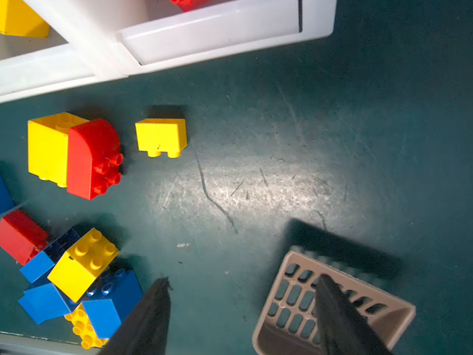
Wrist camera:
Pushing the small yellow brick @ (92, 253) over toward the square red plastic brick @ (21, 237): left or right, camera view?
Answer: left
With a left-right mirroring error, which side of the gripper would the square red plastic brick @ (21, 237) show up on in the camera image, right or left?
Answer: right
